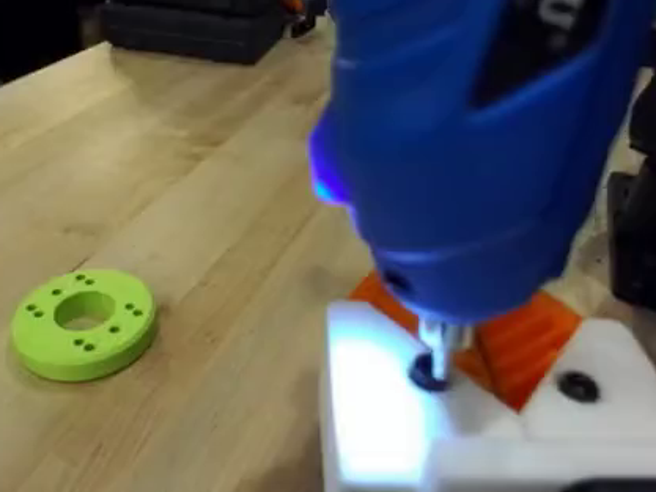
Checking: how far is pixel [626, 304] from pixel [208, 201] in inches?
13.8 inches
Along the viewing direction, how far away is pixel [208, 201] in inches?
20.2 inches
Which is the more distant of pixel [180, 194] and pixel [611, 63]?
pixel [180, 194]
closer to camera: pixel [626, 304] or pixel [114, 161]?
pixel [626, 304]
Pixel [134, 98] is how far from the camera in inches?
26.9 inches
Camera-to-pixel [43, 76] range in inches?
28.4 inches
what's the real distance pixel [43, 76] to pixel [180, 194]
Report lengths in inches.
13.9 inches
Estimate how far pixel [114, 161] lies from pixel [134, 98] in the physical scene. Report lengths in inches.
6.3 inches
